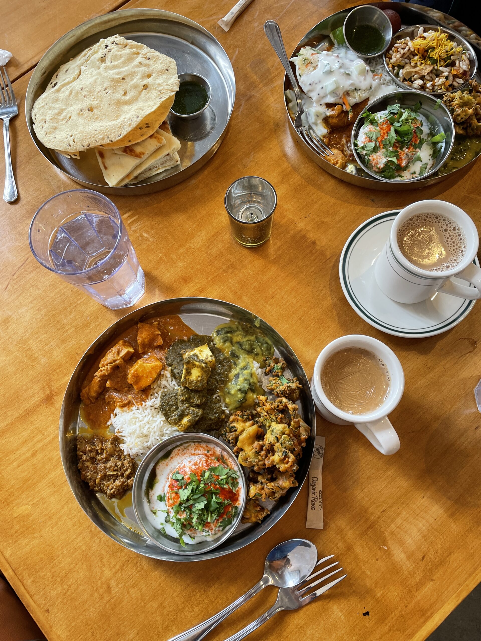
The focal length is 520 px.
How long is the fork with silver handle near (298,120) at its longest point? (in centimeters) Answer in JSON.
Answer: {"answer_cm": 18.4}
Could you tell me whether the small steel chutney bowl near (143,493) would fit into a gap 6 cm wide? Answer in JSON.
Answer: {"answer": false}
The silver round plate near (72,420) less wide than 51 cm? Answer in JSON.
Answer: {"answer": true}
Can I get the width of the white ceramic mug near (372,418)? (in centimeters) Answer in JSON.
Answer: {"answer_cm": 8.6}
